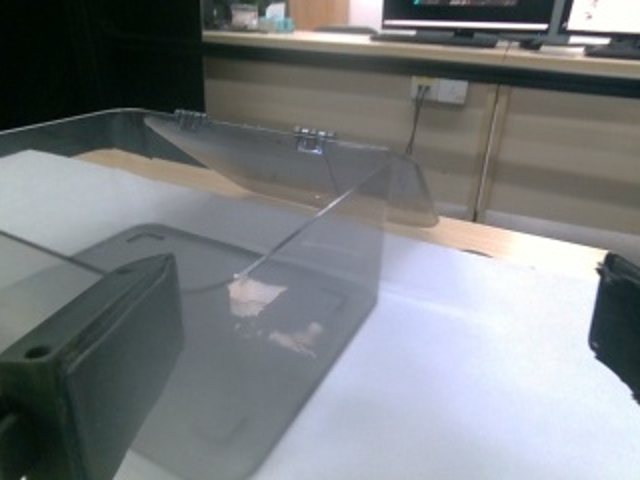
Measured from the camera, the box wall at 225,331 is 0.146 m away.
Of pixel 331,295 and pixel 245,69, the one nearer the lens is pixel 331,295.
Of pixel 121,309 and pixel 113,195, the one sitting further away is pixel 113,195.
